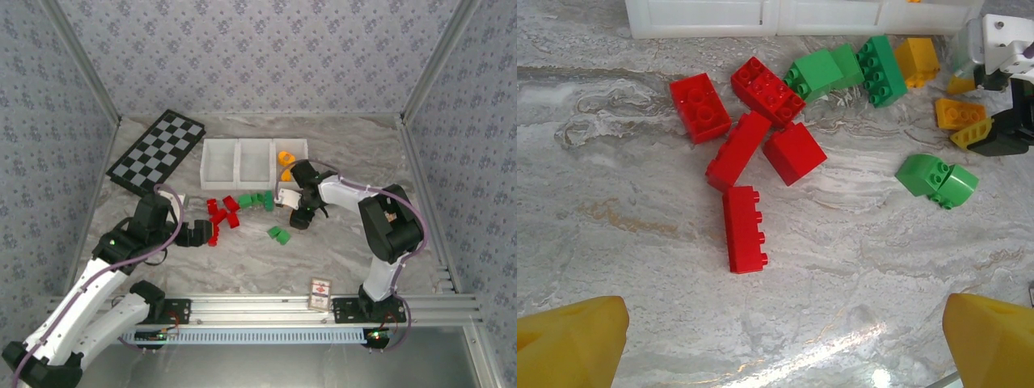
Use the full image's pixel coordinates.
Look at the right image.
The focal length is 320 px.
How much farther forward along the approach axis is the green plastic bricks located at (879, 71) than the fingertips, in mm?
266 mm
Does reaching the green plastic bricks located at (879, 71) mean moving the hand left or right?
Right
